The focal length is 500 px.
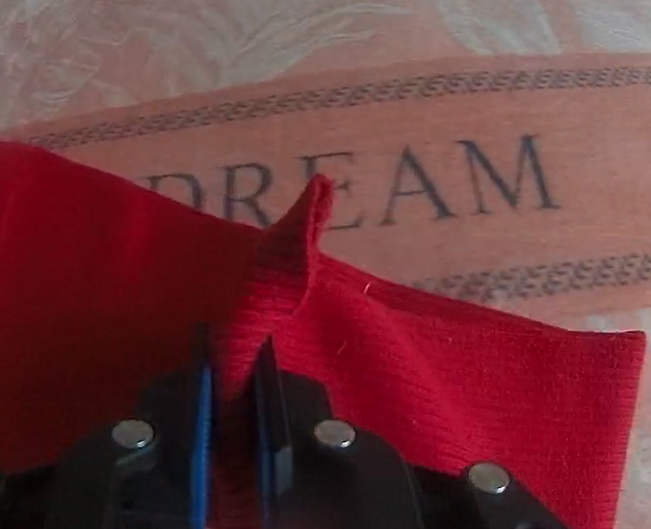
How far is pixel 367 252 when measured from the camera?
0.712 ft

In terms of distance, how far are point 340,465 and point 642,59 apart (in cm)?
29.9

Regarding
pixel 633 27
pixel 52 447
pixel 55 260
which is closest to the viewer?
pixel 52 447

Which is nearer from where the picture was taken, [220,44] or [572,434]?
[572,434]

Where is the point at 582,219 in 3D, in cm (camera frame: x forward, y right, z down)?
(21.2, 12.1, -1.8)

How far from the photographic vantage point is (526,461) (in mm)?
154

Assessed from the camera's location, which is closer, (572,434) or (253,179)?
(572,434)

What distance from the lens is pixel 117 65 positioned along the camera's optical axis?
0.932ft

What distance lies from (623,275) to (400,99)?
141mm

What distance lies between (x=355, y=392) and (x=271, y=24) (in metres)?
0.226

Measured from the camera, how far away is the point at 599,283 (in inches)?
7.90

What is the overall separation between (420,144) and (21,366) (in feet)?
0.724

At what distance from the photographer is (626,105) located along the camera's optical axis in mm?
232

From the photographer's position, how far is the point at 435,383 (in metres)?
0.154

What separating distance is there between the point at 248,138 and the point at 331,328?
0.411 feet

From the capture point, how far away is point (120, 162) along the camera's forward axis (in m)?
0.252

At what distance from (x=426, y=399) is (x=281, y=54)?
0.681 ft

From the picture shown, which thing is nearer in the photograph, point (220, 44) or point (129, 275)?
point (129, 275)

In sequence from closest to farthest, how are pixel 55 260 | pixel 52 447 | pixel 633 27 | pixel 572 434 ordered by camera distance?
pixel 572 434 → pixel 52 447 → pixel 55 260 → pixel 633 27

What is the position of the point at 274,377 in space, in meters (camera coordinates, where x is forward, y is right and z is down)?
(0.095, -0.009, 0.022)

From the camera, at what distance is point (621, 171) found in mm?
219

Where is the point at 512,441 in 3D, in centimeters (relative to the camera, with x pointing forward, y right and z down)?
(15.5, 6.5, 6.0)

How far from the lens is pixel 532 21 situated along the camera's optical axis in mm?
259
